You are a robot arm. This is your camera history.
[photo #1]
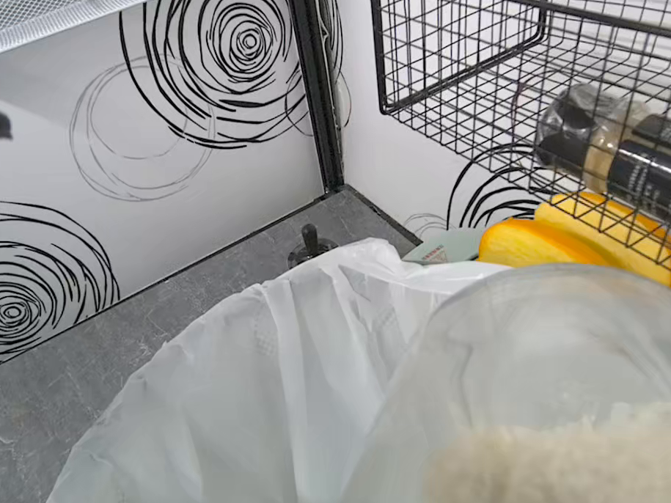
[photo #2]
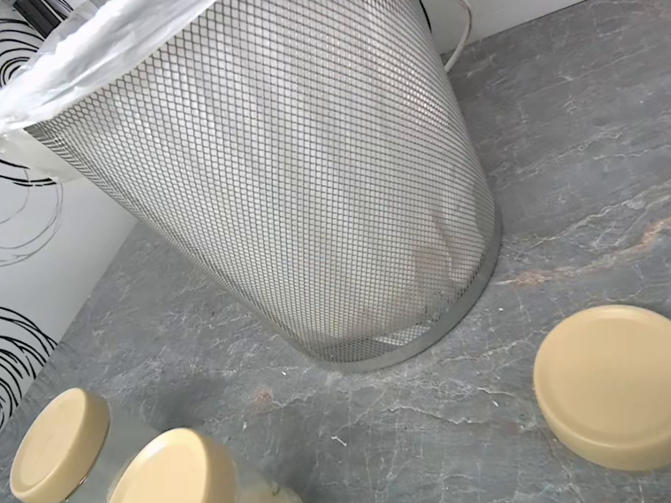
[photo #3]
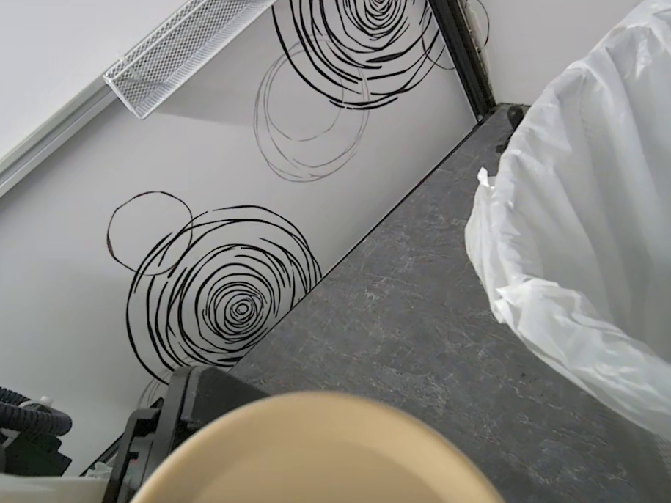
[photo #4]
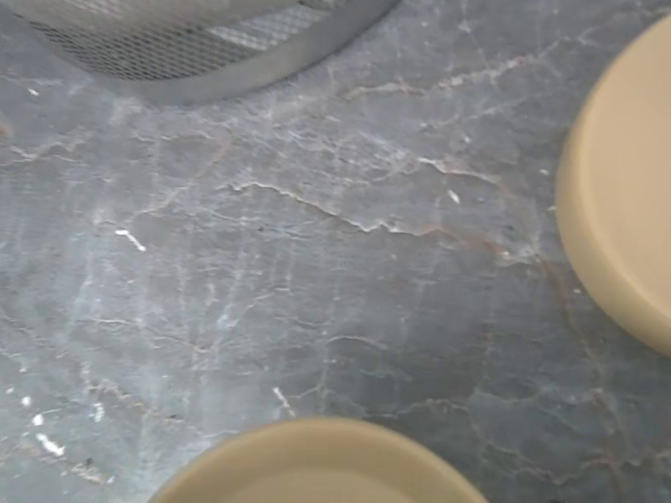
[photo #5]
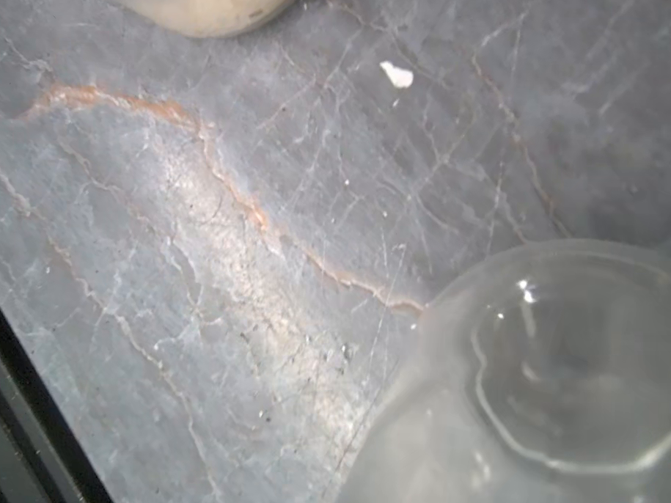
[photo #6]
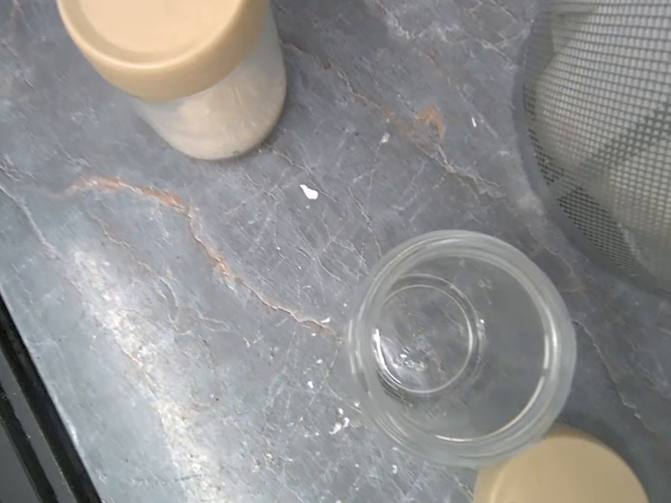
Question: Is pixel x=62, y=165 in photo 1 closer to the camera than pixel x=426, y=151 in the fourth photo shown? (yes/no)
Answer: no

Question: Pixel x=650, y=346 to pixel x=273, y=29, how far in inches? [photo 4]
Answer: 5.1

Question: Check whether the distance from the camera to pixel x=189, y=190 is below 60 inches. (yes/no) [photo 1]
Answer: yes

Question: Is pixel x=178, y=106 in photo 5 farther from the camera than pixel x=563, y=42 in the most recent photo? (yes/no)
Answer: no

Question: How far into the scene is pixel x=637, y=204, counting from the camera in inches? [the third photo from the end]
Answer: 4.4

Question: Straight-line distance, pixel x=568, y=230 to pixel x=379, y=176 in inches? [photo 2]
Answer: 6.6

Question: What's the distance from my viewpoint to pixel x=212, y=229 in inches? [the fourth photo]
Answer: 6.7

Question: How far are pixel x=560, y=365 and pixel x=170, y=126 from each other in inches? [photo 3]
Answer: 24.2

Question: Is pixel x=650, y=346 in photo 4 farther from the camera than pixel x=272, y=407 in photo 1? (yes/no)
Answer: no

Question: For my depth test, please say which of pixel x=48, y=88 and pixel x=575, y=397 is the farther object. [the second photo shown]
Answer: pixel x=575, y=397

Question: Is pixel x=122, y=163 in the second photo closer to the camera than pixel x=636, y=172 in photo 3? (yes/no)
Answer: yes

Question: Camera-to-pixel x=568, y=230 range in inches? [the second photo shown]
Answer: 14.3

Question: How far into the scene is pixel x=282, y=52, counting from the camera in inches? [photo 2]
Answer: 8.7

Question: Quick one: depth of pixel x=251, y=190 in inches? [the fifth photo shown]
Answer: 7.0

